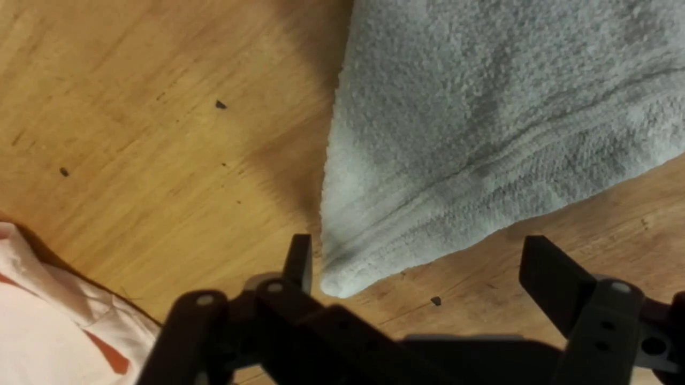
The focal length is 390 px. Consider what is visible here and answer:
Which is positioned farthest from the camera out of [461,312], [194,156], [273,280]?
[461,312]

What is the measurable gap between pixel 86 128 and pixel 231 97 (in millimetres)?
73

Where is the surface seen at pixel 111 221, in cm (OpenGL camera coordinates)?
(-12.1, -1.4, -20.3)

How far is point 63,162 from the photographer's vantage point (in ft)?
0.62

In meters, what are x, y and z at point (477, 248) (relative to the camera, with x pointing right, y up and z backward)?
(0.063, -0.026, -0.186)

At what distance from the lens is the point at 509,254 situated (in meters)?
0.18

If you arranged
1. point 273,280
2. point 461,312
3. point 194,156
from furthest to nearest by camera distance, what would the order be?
1. point 461,312
2. point 194,156
3. point 273,280

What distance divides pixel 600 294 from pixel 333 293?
0.369 feet

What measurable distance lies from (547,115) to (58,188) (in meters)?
0.23

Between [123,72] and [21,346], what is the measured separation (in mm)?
176

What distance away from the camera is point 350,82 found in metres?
0.15

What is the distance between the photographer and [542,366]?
8.7 centimetres

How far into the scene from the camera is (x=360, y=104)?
0.15 m

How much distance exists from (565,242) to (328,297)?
0.12m

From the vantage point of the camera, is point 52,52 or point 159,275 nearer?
point 52,52

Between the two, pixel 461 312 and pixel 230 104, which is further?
pixel 461 312

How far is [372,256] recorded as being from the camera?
0.19 metres

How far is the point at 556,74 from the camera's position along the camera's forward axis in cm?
14.0

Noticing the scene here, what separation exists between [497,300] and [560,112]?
0.10 metres

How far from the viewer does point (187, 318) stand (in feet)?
0.33

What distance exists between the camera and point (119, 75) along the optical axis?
0.534ft

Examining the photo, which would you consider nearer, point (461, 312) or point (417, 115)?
point (417, 115)

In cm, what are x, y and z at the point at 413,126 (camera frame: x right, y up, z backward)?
(2.7, 2.7, -15.5)
